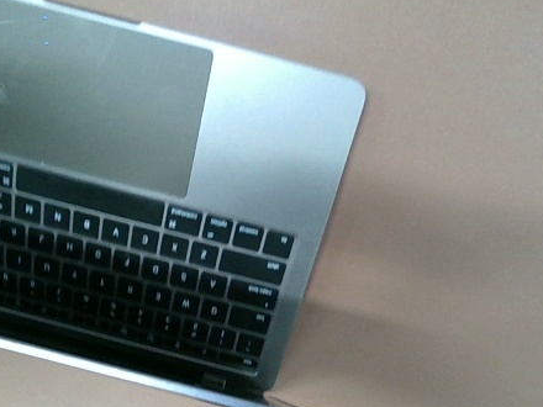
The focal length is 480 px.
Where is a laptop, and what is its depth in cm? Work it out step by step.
Location: (90, 191)
Edges: (49, 359), (136, 22)
Apparent size = √((136 - 49)² + (359 - 22)²) = 348 px
True size ≈ 21.2 cm
Depth = focal length · true size / apparent size = 480 · 21.2 / 348 = 29.2 cm
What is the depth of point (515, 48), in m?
0.247
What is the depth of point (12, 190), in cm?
29.3
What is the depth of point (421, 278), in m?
0.299
